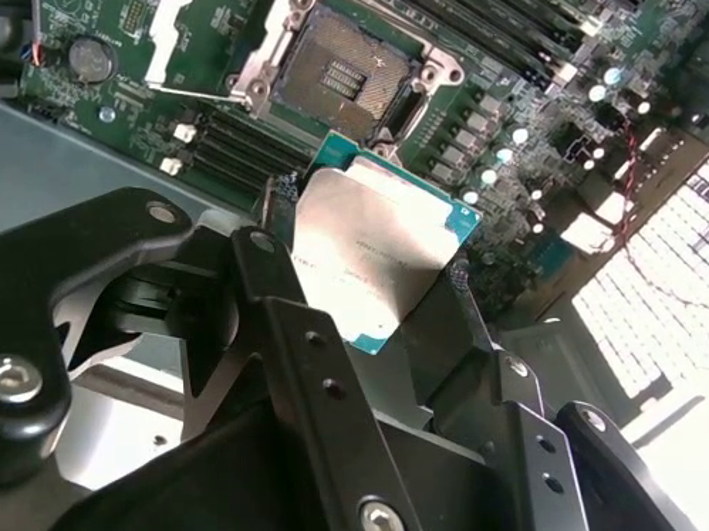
distance camera to pixel (317, 257) (cm)	14.8
distance camera to the cpu cover @ (203, 24) (cm)	26.6
distance camera to pixel (461, 403) (cm)	12.3
